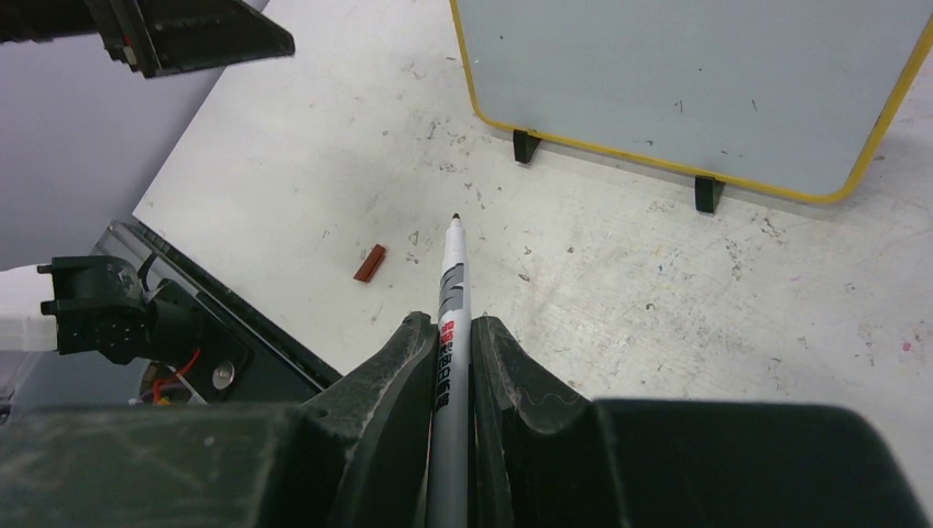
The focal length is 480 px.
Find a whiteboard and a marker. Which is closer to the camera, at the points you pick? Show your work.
Whiteboard: at (736, 90), depth ≈ 29.7 cm
Marker: at (451, 422), depth ≈ 10.6 cm
Depths: 10.6 < 29.7
Closer to the camera: marker
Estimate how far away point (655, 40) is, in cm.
30.1
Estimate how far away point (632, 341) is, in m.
0.35
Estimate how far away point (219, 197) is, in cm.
61.7
